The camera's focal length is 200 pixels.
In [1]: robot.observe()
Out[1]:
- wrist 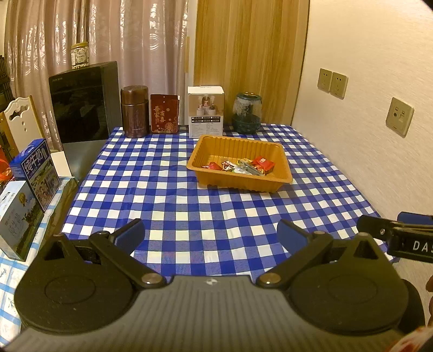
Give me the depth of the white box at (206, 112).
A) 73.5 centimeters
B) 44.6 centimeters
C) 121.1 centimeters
A
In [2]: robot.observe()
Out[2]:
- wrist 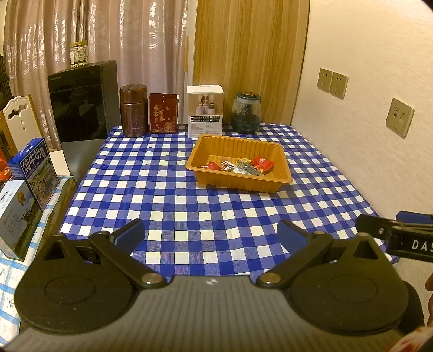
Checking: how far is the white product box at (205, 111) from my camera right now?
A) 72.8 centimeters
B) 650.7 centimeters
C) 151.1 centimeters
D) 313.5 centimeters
A
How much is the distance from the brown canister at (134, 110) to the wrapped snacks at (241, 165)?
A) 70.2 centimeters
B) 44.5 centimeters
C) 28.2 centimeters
B
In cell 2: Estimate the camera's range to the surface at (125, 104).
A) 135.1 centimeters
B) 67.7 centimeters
B
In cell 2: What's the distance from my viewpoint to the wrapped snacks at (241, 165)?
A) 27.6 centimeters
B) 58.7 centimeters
B
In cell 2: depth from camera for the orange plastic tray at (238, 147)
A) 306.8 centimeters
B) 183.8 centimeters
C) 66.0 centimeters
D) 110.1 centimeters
C
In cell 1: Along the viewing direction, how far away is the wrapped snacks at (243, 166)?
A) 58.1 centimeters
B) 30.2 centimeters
A
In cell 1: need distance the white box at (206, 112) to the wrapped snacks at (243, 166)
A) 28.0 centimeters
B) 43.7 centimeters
A
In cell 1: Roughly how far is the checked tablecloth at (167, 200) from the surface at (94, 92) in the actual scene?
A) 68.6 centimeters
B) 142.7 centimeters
A
